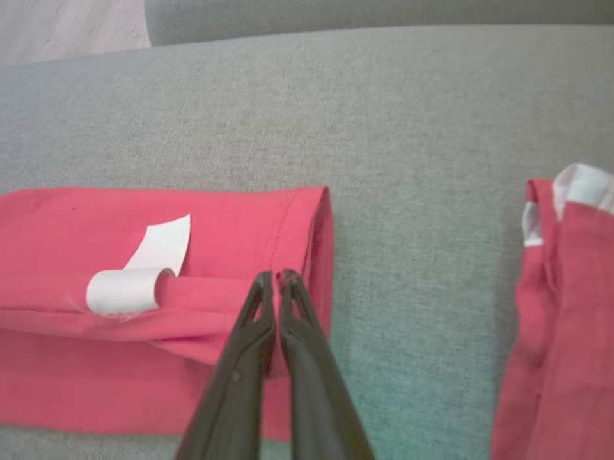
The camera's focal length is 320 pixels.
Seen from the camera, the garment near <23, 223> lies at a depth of 6.3 inches.
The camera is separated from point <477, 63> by 8.2 inches.
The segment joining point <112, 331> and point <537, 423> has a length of 5.7 inches.
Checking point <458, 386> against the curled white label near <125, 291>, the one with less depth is the curled white label near <125, 291>.
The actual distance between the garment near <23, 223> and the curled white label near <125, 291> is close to 4.6 inches.
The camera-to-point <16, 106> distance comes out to 10.0 inches.
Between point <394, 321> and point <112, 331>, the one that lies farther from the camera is point <394, 321>.
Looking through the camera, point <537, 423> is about 3.9 inches away.
